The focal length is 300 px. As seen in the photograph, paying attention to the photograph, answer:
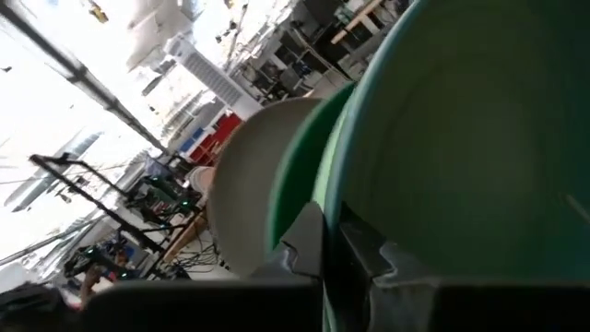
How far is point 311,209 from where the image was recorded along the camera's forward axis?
99 mm

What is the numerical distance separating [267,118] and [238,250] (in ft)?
0.532

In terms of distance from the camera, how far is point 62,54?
2.205 metres

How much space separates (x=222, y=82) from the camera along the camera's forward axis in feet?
6.665

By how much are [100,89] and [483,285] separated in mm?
3699

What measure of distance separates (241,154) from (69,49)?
2695 mm

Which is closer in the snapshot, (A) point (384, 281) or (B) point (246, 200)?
(A) point (384, 281)

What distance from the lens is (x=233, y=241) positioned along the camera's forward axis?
13.99 inches

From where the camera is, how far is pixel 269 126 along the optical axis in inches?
14.54

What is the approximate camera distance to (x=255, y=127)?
0.364m

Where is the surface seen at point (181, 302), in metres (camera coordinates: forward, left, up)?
(0.035, 0.013, -0.016)

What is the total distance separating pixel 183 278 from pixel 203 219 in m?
0.476

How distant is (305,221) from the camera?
0.088 meters

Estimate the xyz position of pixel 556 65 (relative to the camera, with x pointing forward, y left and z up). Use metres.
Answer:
(0.154, -0.136, 0.051)

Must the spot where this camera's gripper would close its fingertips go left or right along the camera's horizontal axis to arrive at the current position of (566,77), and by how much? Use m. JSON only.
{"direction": "right", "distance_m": 0.132}

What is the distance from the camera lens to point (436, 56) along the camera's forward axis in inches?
5.44

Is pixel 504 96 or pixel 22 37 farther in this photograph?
pixel 22 37

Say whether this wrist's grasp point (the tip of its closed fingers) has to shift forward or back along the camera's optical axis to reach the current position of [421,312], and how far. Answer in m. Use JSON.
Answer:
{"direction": "back", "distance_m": 0.068}

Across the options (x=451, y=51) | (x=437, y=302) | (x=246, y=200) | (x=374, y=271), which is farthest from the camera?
(x=246, y=200)

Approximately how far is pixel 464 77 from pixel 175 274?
235.6 centimetres

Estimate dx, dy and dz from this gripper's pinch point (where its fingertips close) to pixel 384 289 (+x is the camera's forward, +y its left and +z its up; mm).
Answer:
(-56, -6, -4)

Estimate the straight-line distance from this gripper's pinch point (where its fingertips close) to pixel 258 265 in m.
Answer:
0.274

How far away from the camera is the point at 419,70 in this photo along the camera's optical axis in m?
0.137

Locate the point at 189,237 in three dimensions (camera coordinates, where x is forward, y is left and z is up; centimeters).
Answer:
(212.7, 74.1, -51.2)

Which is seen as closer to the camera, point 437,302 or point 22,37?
point 437,302

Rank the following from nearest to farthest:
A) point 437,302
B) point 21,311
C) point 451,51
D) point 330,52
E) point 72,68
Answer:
point 437,302 → point 451,51 → point 21,311 → point 72,68 → point 330,52
